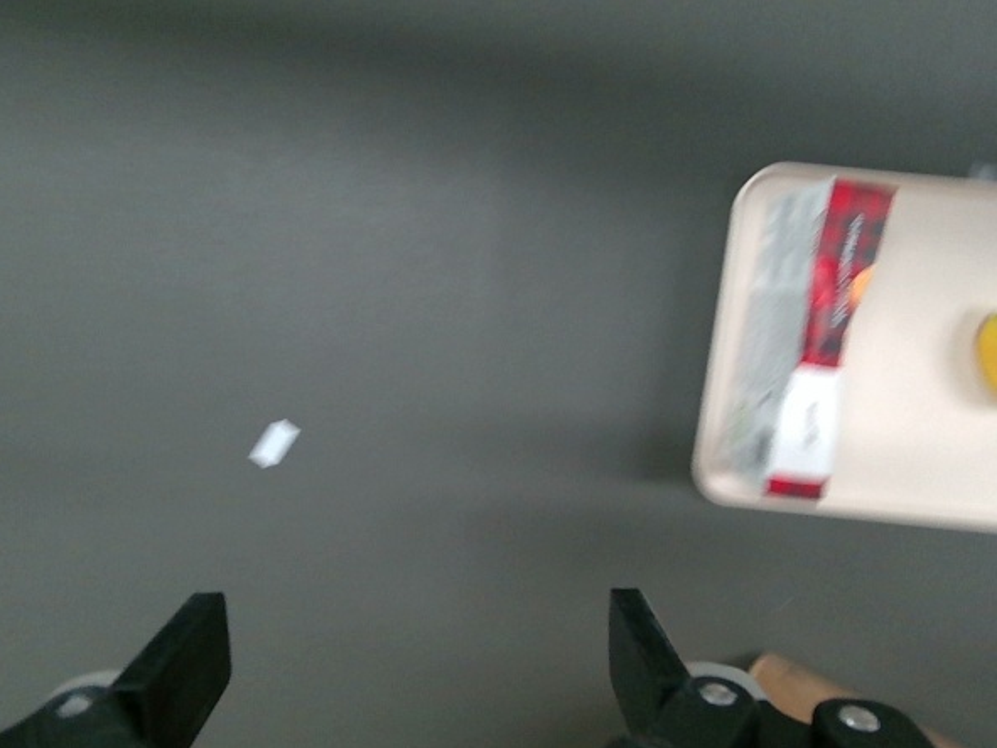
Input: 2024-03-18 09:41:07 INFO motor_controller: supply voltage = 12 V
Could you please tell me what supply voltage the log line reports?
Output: The reported supply voltage is 12 V.
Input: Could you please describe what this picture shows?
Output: A robot gripper's two black fingers are seen over a grey surface with a small white scrap on it, beside a pale tray holding a red-and-white package with a clear section and part of a yellow object.
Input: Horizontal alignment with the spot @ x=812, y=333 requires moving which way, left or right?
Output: Right, judging by the image.
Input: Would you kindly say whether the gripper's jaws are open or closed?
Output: Wide open
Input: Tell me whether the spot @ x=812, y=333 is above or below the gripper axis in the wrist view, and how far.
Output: The spot @ x=812, y=333 is 4cm up.
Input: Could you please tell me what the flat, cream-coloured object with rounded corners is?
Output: It is a shallow tray.
